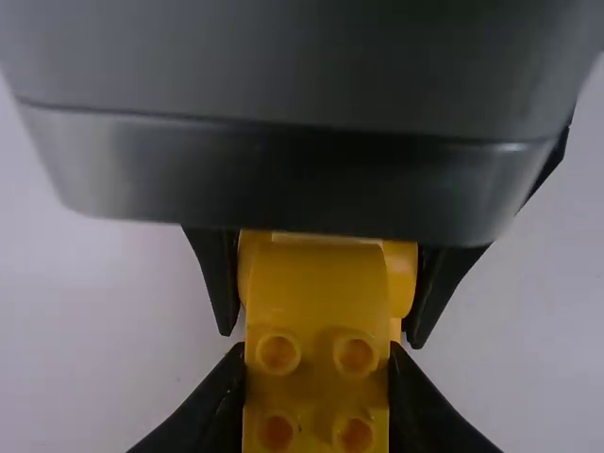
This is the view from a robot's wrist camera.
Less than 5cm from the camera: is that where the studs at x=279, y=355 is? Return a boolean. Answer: False
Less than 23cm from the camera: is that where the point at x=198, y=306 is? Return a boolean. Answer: True
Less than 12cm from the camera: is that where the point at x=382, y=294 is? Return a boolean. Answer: True
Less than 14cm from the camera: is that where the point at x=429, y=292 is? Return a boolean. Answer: True
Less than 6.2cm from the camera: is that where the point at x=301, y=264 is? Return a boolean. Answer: False
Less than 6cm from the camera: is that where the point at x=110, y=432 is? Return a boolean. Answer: False
